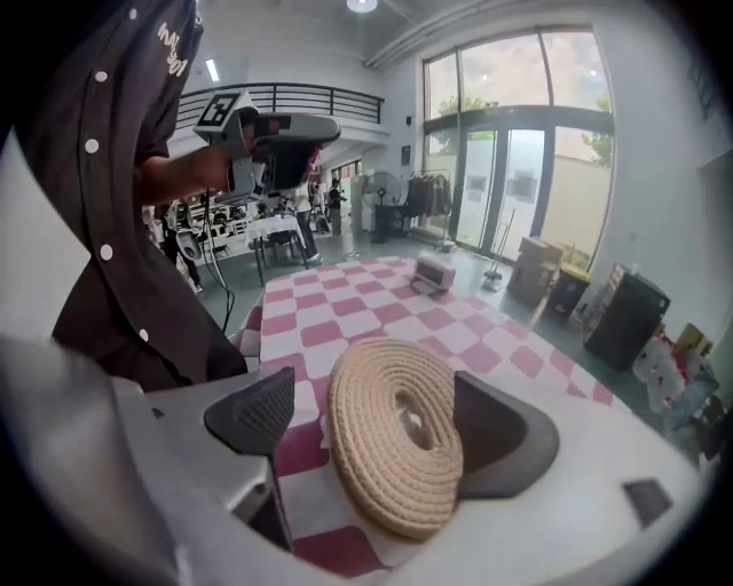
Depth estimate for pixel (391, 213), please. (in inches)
156.2 in
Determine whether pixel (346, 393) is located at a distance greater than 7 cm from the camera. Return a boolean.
true
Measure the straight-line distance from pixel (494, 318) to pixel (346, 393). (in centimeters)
41.9 cm
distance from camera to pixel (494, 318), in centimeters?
39.1 cm
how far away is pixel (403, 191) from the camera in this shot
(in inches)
148.1 in
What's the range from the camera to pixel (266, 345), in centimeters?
31.3 cm
